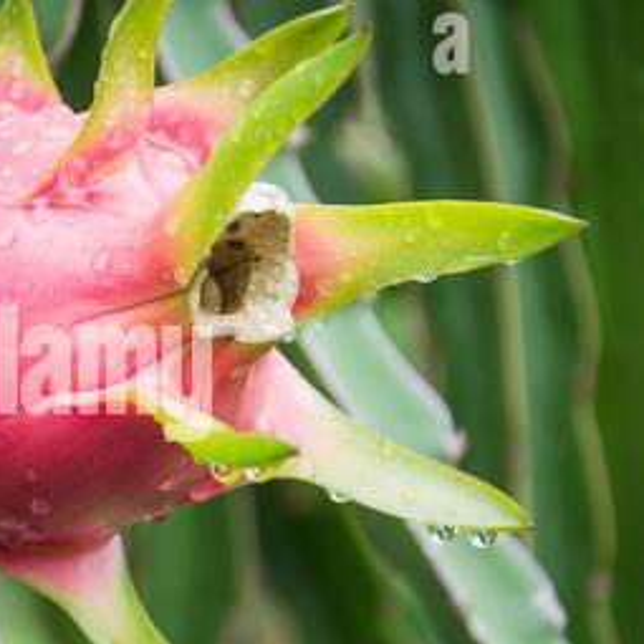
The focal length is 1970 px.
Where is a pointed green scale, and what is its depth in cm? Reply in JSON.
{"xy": [410, 243], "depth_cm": 33.0}
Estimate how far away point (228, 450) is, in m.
0.300
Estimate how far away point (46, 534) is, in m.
0.341
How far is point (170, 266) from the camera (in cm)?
31.6
